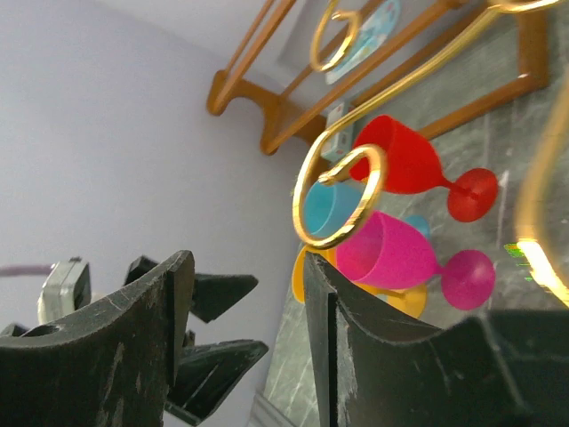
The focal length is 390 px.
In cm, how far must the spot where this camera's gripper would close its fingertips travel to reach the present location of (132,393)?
7.3

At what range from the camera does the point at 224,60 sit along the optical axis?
2.912 feet

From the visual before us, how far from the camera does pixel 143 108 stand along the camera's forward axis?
0.802m

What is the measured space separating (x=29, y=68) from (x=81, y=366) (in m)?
0.864

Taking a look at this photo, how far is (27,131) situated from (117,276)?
328 mm

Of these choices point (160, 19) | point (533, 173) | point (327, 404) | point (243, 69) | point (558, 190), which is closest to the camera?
point (327, 404)

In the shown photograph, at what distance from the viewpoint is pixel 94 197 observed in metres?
0.743

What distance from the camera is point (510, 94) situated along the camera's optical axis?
48.7cm

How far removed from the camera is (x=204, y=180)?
0.844m

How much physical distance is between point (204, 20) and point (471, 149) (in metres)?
0.573

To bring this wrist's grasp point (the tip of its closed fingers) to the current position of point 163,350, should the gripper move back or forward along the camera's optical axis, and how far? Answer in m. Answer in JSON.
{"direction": "back", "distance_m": 0.043}

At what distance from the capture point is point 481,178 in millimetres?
508

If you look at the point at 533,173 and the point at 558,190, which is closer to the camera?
the point at 558,190

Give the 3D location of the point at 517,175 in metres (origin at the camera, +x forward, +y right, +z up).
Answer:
(0.467, 0.274, 0.045)

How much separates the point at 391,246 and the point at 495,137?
246 millimetres

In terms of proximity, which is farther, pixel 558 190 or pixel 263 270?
pixel 263 270

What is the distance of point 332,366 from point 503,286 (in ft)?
1.381

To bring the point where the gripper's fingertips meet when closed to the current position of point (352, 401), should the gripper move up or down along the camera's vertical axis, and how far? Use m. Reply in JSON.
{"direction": "down", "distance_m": 0.017}

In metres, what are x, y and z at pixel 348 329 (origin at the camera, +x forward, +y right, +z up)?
(0.077, 0.012, -0.023)

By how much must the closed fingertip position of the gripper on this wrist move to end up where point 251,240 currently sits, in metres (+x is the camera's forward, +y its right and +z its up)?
(0.730, -0.063, -0.044)

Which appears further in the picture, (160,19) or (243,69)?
(160,19)

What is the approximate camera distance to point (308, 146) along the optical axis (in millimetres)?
965

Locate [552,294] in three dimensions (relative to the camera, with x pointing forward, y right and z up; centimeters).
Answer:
(39.3, 26.4, -8.0)

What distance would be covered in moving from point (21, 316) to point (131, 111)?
17.62 inches

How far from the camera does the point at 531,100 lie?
1.583ft

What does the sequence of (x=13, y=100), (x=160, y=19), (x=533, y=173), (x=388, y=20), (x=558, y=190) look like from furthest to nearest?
(x=160, y=19) > (x=13, y=100) > (x=388, y=20) > (x=533, y=173) > (x=558, y=190)

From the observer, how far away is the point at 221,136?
0.871m
